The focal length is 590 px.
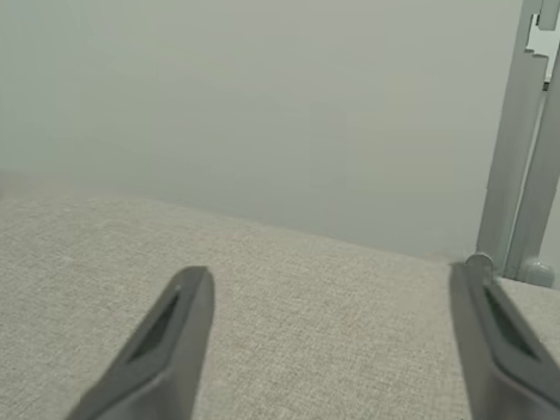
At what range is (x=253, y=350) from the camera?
0.278 meters

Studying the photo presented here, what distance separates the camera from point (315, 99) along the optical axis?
0.619 meters

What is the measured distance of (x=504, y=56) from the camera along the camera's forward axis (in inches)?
20.79

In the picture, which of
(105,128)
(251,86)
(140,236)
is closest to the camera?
(140,236)

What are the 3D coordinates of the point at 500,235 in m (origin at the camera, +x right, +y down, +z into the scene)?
(0.223, 0.026, 0.588)

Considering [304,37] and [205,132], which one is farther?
[205,132]

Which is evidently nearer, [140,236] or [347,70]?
[140,236]

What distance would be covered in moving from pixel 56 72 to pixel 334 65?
1.214ft

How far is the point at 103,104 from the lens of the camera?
29.15 inches

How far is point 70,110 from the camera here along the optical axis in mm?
765

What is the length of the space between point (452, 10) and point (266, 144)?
0.239m

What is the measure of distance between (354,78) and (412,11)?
0.084 m

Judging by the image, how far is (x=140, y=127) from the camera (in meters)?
0.727

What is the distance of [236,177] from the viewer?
69.0 cm

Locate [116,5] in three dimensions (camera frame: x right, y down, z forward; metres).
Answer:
(-0.186, -0.233, 0.687)

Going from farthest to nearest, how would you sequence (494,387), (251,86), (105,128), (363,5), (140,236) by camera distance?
(105,128)
(251,86)
(363,5)
(140,236)
(494,387)

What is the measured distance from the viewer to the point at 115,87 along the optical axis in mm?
724

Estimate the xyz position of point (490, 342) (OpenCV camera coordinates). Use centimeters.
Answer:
(3.2, 2.0, 8.8)

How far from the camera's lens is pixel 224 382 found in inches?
10.09

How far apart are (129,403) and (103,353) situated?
20.8 cm

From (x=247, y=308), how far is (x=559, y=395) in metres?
0.242

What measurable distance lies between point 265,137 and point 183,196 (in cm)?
13.9
